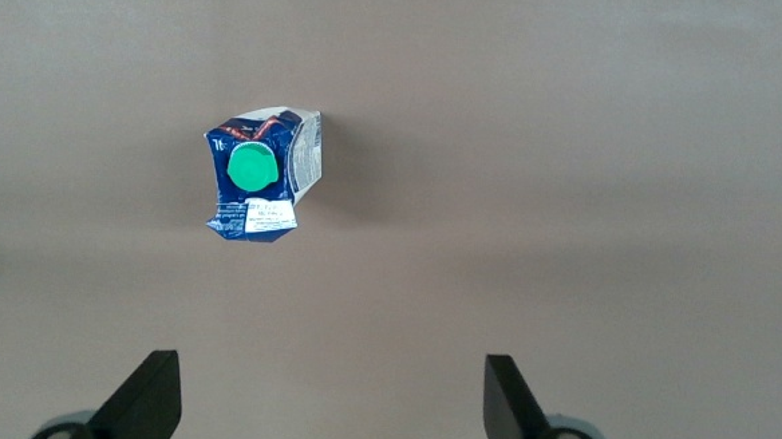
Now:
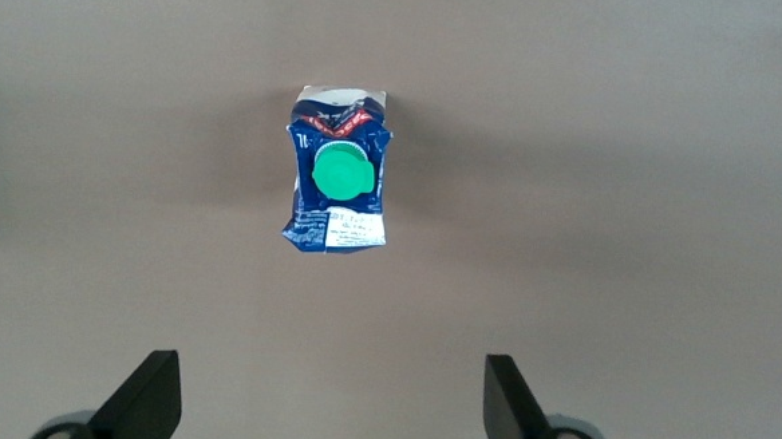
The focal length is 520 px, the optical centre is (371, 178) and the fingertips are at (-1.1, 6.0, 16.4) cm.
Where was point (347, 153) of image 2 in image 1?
[254, 150]
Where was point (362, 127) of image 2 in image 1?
[268, 130]
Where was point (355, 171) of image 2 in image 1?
[261, 165]
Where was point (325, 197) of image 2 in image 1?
[241, 190]
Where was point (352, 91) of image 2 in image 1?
[277, 108]
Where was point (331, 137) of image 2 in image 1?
[243, 140]
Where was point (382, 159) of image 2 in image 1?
[287, 155]
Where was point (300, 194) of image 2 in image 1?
[218, 189]
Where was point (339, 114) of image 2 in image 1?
[259, 125]
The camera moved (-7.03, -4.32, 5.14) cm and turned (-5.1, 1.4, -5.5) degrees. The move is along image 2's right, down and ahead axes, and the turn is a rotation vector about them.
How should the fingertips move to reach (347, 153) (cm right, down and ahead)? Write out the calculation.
Match in image 1: (254, 150)
Lens distortion: small
With the camera's turn undone = (254, 150) rotated by (5.1, -1.4, 5.5) degrees = (245, 91)
Parallax in x = 245 − 347 = -102 px
Pixels from centre = 245 − 371 = -126 px
Depth = (focal length × move right − pixels from centre × move ahead) ÷ parallax = (520 × (-7.03) − (-126) × 5.14) ÷ (-102) = (-3655.6 − (-647.64)) ÷ (-102) = -3007.96 ÷ (-102) = 29.5 cm
Right of the camera = (x − centre x) × depth ÷ focal length = (347 − 371) × 29.5 ÷ 520 = -1.4 cm
Down from the camera = (y − centre y) × depth ÷ focal length = (153 − 178) × 29.5 ÷ 520 = -1.4 cm
From the fingertips = (right, down, depth) − fingertips = (-1.4, -1.4, 29.5) − (-1.1, 6.0, 16.4) = (-0.3, -7.4, 13.1) cm
Is that point where the fingertips would close? no
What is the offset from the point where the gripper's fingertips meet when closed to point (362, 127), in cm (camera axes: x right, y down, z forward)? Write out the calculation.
Match in image 1: (268, 130)
Lens distortion: small
With the camera's turn undone = (268, 130) rotated by (5.1, -1.4, 5.5) degrees = (261, 72)
Parallax in x = 261 − 362 = -101 px
Pixels from centre = 261 − 371 = -110 px
Depth = (focal length × move right − pixels from centre × move ahead) ÷ parallax = (520 × (-7.03) − (-110) × 5.14) ÷ (-101) = (-3655.6 − (-565.4)) ÷ (-101) = -3090.2 ÷ (-101) = 30.6 cm
Right of the camera = (x − centre x) × depth ÷ focal length = (362 − 371) × 30.6 ÷ 520 = -0.5 cm
Down from the camera = (y − centre y) × depth ÷ focal length = (127 − 178) × 30.6 ÷ 520 = -3.0 cm
From the fingertips = (right, down, depth) − fingertips = (-0.5, -3.0, 30.6) − (-1.1, 6.0, 16.4) = (0.6, -9.0, 14.2) cm
Is that point where the fingertips would close? no
